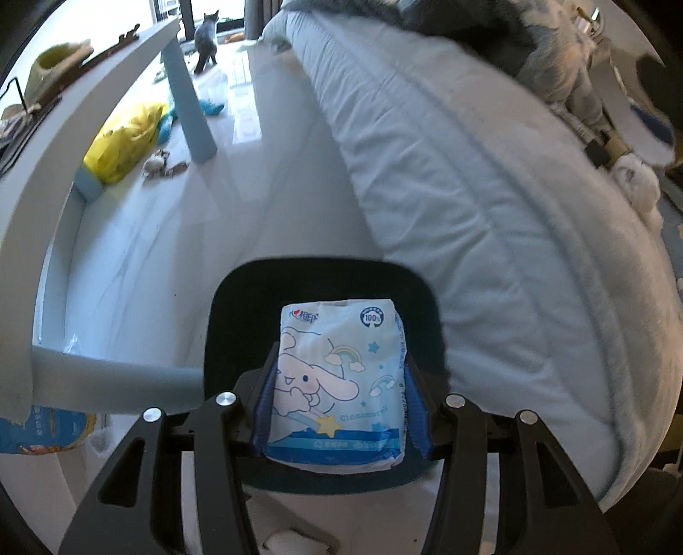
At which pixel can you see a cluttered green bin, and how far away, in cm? Not in the image
Locate the black open-topped trash bin with one point. (325,281)
How far off is the surface at (198,200) from whoever took this picture? Give it in cm. 59.2
So how far away from us is the glossy pale floor at (179,238) in this picture? Give it in cm. 54.8
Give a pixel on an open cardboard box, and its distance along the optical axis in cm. Not in view
Order the cartoon dog and the surface at (507,337) by distance to the camera: which is closest? cartoon dog
is there a pale grey padded bed here
Yes or no? Yes
